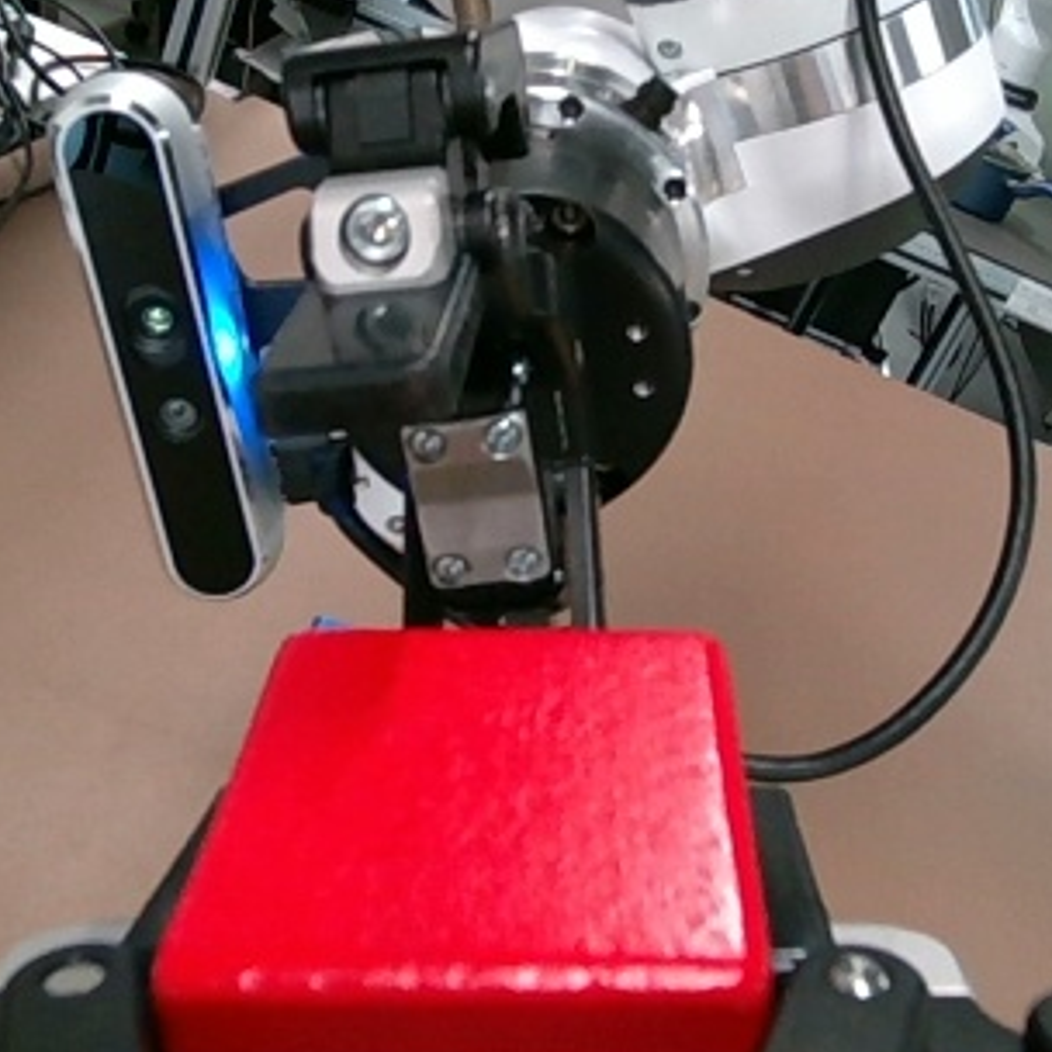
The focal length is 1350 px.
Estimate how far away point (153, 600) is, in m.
0.639
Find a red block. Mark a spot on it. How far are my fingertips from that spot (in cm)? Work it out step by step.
Where the fingertips would meet: at (501, 858), depth ≈ 16.4 cm
Red block: at (472, 925), depth ≈ 10.4 cm
Ahead = object depth - fingertip depth = 10.4 - 16.4 = -6.0 cm
Right of the fingertips ≈ 0.2 cm
Down from the fingertips ≈ -1.7 cm
Straight-line distance = √(ahead² + right² + down²) = √((-6.0)² + 0.2² + (-1.7)²) = 6.2 cm
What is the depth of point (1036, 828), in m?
0.756
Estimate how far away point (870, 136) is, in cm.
38.3
